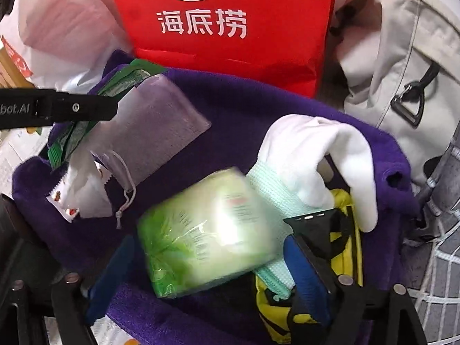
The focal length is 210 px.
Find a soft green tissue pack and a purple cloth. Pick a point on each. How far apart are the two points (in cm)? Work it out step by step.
Soft green tissue pack: pixel (209, 235), depth ≈ 10.3 cm
Purple cloth: pixel (213, 331), depth ≈ 10.0 cm
Offset in the image plane ≈ 6.1 cm
Depth offset = 10.3 - 10.0 = 0.3 cm
Distance = √(offset in the image plane² + depth offset²) = √(6.1² + 0.3²) = 6.1 cm
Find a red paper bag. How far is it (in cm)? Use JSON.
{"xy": [248, 10], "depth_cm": 12.9}
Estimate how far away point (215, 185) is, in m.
0.112
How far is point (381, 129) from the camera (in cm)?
14.2
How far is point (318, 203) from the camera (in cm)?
9.7
